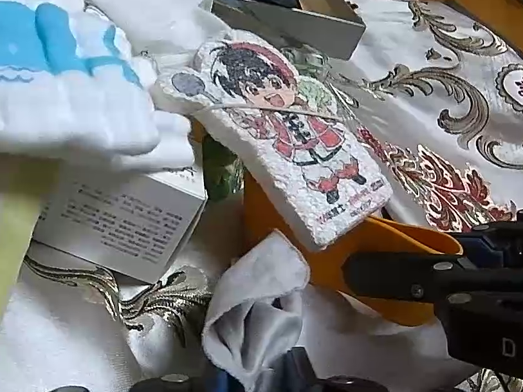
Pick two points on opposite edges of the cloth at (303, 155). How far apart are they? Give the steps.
True size ≈ 9.2 cm
Edges: (198, 51), (365, 217)
Apparent size = √((365 - 198)² + (217 - 51)²) = 235 px
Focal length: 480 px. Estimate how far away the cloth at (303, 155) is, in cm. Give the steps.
Depth = focal length · true size / apparent size = 480 · 9.2 / 235 = 18.8 cm
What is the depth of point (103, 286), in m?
0.164
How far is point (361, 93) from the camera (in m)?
0.413
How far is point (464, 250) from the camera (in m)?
0.179
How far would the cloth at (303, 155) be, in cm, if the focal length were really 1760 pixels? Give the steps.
Depth = focal length · true size / apparent size = 1760 · 9.2 / 235 = 68.9 cm
